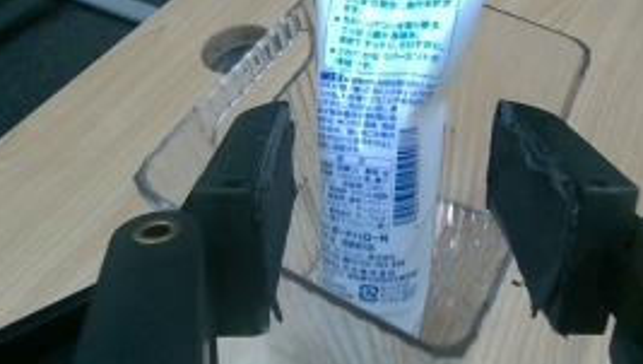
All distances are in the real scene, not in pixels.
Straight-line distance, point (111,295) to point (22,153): 30 cm.
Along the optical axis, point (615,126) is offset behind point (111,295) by 20 cm.
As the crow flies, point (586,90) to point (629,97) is 2 cm.
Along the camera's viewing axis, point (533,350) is 21 cm out.
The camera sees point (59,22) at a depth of 157 cm.
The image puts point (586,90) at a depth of 28 cm.
